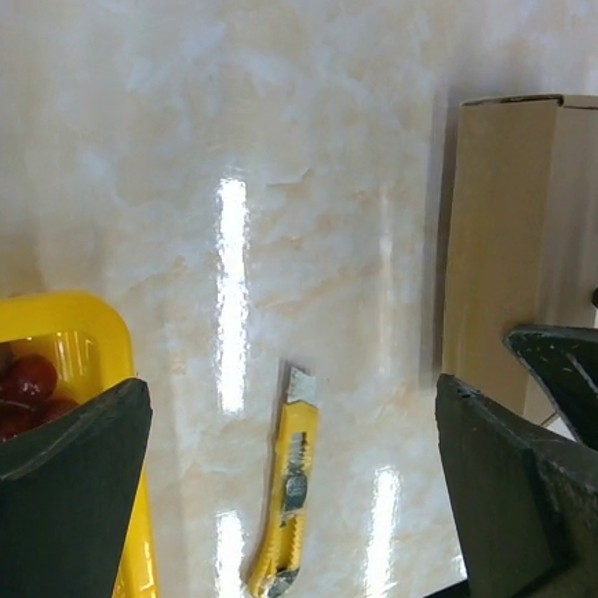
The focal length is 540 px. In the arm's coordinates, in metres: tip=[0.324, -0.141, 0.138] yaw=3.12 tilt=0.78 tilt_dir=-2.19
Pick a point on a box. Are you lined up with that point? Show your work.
Box: at (535, 155)
Where the gripper would land if lowered vertically: (164, 307)
Offset right in the image ~ 0.174 m
Offset up in the image ~ 0.070 m
Image right, in the arm's axes = (cos(yaw), sin(yaw)) = (cos(3.12), sin(3.12)) = (-1.000, 0.022)
Image up, in the arm's axes = (-sin(yaw), cos(yaw)) = (-0.022, -1.000)
Move = offset right * image right + offset up * image up = 0.174 * (-1.000, 0.022) + 0.070 * (-0.022, -1.000) = (-0.176, -0.066) m
New position = tip + move = (0.324, -0.141) + (-0.176, -0.066) = (0.148, -0.207) m
Length of the move = sqrt((-0.176)**2 + (-0.066)**2) = 0.188 m
Lined up (within 0.02 m)? 0.188 >= 0.02, so no
